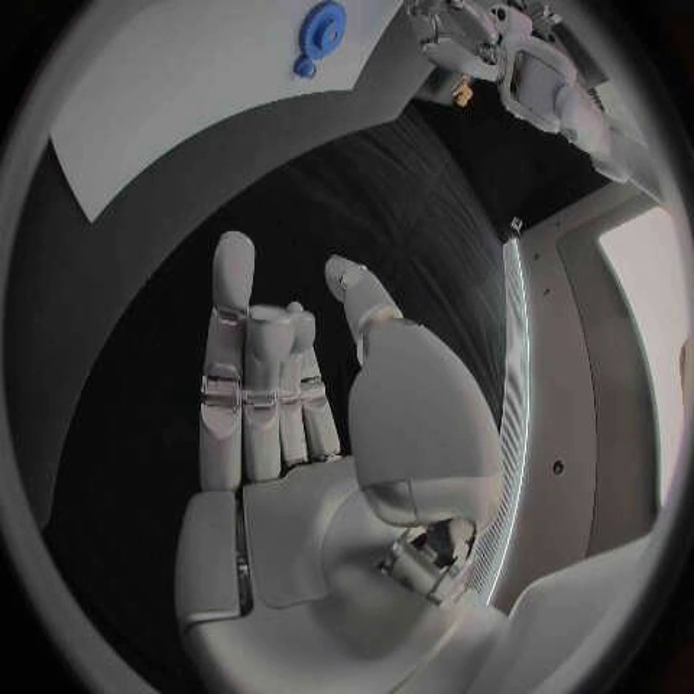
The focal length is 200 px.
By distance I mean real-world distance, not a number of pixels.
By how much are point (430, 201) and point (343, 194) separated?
77.4 centimetres

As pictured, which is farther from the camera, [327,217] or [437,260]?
[437,260]

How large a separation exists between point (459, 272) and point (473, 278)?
224 millimetres

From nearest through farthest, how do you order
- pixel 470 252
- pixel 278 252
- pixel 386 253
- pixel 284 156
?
pixel 284 156
pixel 278 252
pixel 386 253
pixel 470 252

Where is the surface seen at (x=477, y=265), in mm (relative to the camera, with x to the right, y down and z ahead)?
(1117, -530, 1320)

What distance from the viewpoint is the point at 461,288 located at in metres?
1.092

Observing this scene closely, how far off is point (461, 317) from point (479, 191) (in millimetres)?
2040

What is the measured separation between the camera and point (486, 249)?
1.543 metres

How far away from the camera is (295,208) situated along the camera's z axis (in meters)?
0.663

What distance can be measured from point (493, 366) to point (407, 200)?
40.99 inches

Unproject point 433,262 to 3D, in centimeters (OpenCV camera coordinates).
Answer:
(52.0, -38.0, 100.0)

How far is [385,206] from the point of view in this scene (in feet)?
3.013

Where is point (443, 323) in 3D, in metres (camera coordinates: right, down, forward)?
(0.519, -0.094, 0.915)

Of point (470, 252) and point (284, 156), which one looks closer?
point (284, 156)

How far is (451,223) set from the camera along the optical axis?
1253mm

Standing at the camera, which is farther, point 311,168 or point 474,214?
point 474,214

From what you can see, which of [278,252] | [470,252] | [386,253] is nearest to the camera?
[278,252]

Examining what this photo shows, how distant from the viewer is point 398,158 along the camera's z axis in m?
1.120

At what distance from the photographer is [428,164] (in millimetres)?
1340

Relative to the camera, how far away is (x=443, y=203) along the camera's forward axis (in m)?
1.270

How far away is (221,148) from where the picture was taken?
0.496 ft

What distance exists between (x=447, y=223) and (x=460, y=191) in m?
0.785

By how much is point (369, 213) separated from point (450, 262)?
0.621 m
